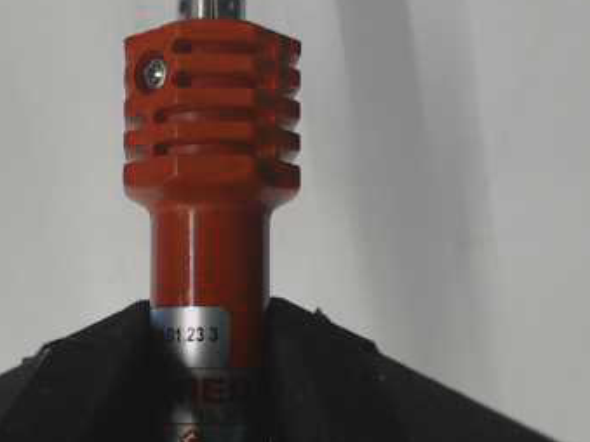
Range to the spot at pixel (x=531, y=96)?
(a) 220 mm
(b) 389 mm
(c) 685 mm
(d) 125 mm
(a)
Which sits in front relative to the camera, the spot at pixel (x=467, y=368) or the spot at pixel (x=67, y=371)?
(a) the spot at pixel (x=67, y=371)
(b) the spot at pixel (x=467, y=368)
(a)
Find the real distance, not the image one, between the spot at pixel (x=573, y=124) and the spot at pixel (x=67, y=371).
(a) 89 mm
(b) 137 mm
(b)
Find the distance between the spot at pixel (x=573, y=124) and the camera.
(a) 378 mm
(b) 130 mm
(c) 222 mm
(c)
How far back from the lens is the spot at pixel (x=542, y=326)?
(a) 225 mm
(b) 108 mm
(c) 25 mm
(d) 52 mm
(a)
